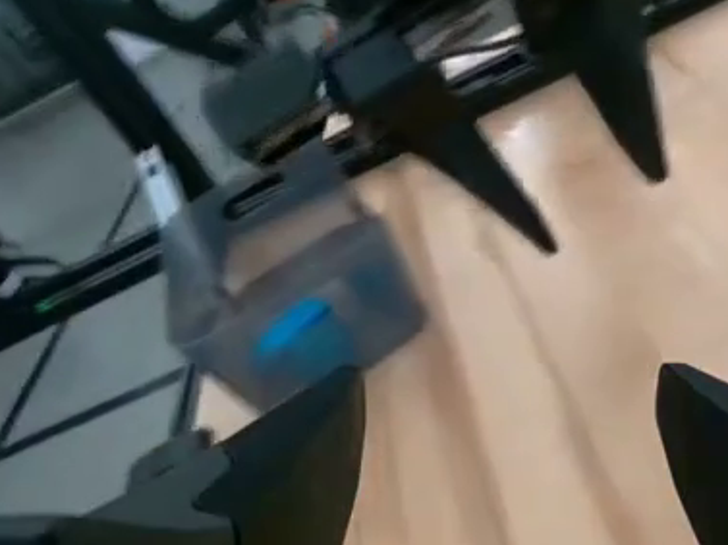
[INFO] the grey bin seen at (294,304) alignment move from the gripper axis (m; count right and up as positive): -0.093, -0.073
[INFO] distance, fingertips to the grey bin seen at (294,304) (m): 0.242
